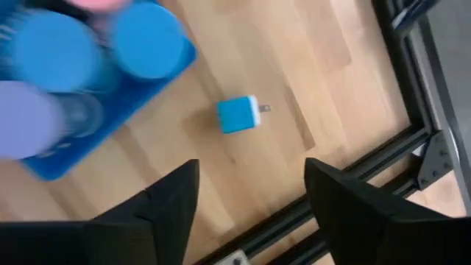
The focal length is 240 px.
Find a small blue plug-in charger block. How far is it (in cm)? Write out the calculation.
Position in the image: (238, 116)
Edge pixels: (240, 96), (247, 128)
Size in the image = √((247 - 240)² + (128 - 96)²) = 33 px
Physical size ≈ 3.4 cm
Depth = focal length · physical size / size in the image = 240 · 3.4 / 33 = 24.7 cm
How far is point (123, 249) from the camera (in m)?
0.05
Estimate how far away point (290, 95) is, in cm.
28.6
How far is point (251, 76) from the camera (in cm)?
27.3
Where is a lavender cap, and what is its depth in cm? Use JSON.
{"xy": [26, 117], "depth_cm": 13.9}
